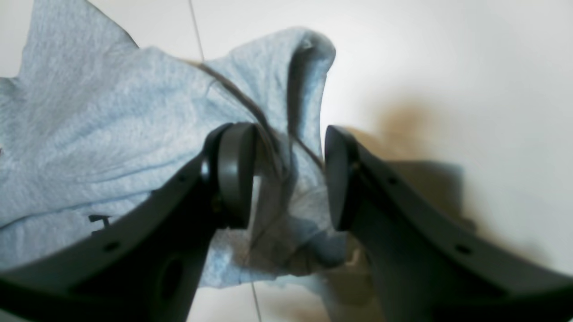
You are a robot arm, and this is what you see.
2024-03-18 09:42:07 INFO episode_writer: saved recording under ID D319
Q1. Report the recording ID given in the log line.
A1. The recording ID is D319.

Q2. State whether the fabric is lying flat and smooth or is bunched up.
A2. The fabric is bunched up, with folds and wrinkles.

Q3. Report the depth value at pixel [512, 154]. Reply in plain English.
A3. From the lens, pixel [512, 154] is about 10.9 cm away.

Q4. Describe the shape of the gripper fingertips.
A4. Rounded at the tips

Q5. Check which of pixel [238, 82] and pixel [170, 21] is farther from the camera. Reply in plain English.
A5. Measured from the camera, the farther of pixel [238, 82] and pixel [170, 21] is pixel [170, 21].

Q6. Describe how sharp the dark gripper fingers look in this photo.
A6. The dark gripper fingers look blurry and out of focus.

